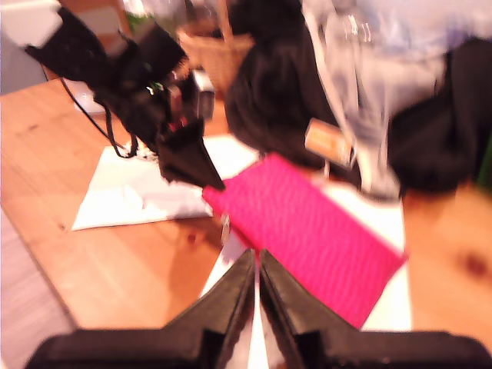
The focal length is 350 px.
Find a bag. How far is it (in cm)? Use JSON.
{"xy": [307, 231], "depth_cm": 37.3}
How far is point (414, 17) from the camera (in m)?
0.561
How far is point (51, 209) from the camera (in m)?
0.503
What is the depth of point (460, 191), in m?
0.495
